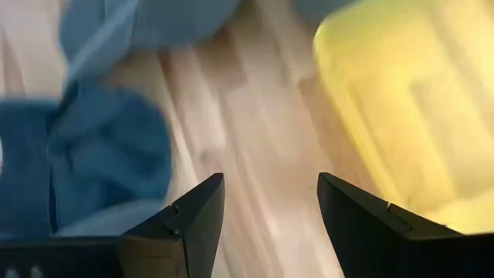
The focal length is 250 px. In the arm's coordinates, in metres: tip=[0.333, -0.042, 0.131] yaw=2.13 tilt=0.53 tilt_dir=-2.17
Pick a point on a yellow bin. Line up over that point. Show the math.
Yellow bin: pixel (401, 100)
Spot straight below the gripper: (294, 175)
Error right in the picture ≈ 0.102 m
Error up in the picture ≈ 0.071 m
Picture right, in the arm's axes = (cos(yaw), sin(yaw)) = (cos(2.13), sin(2.13)) = (-0.531, 0.848)
Picture up, in the arm's axes = (-sin(yaw), cos(yaw)) = (-0.848, -0.531)
Move = error right · picture right + error up · picture up = 0.102 · (-0.531, 0.848) + 0.071 · (-0.848, -0.531) = (-0.114, 0.049) m
Goal = tip + move = (0.333, -0.042) + (-0.114, 0.049) = (0.219, 0.007) m
Length of the move = √((-0.114)² + 0.049²) = 0.124 m
Lined up already (within 0.02 m)? 0.124 ≥ 0.02, so no
